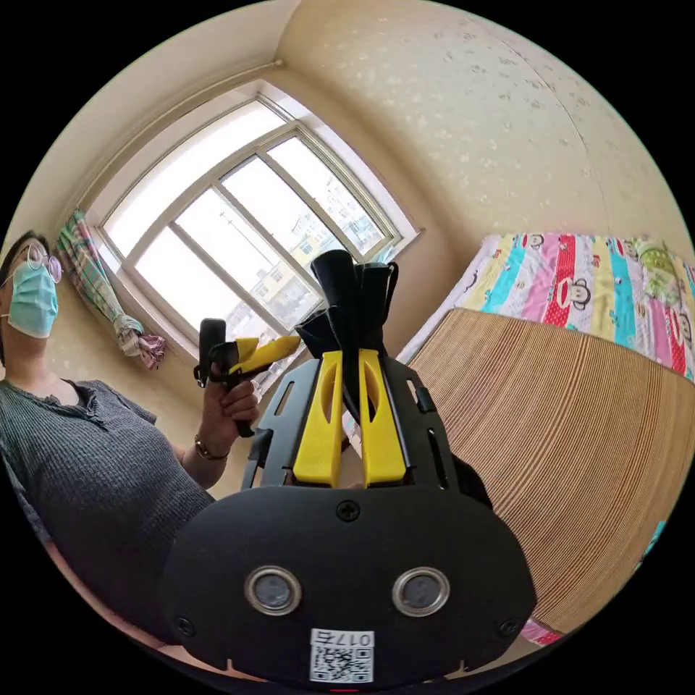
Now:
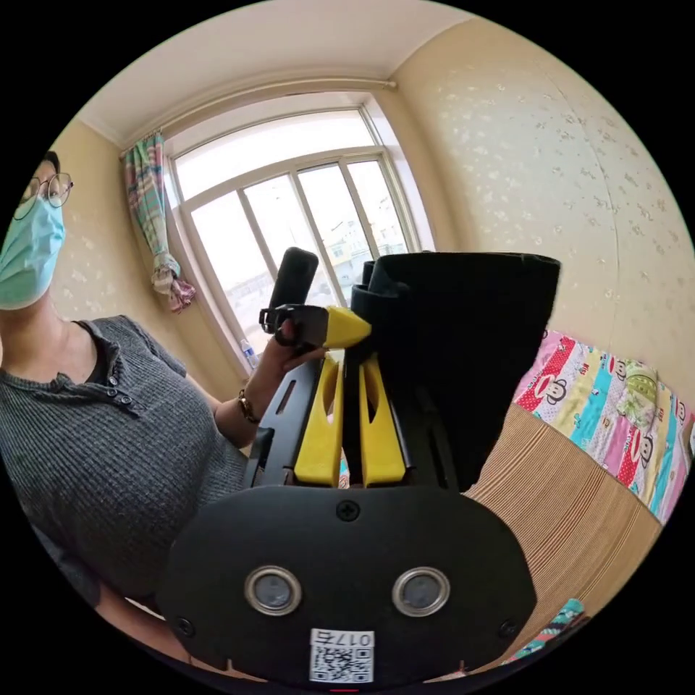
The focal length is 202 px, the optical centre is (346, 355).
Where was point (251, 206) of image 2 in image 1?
[189, 235]
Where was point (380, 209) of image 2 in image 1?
[318, 181]
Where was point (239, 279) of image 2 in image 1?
[204, 309]
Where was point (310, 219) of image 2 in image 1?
[250, 220]
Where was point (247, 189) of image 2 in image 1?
[177, 219]
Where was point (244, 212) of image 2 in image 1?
[184, 243]
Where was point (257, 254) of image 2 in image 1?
[211, 277]
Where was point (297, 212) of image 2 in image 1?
[235, 219]
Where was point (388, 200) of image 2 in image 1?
[323, 169]
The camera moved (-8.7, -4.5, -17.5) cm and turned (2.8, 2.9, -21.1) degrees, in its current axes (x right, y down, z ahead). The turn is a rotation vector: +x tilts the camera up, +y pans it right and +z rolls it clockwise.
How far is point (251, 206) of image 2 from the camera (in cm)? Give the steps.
Match in image 1: (189, 235)
Lens distortion: too large to triangulate
Estimated depth ≈ 123.5 cm
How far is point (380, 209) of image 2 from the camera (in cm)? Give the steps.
Match in image 1: (318, 181)
Lens distortion: too large to triangulate
Estimated depth ≈ 153.0 cm
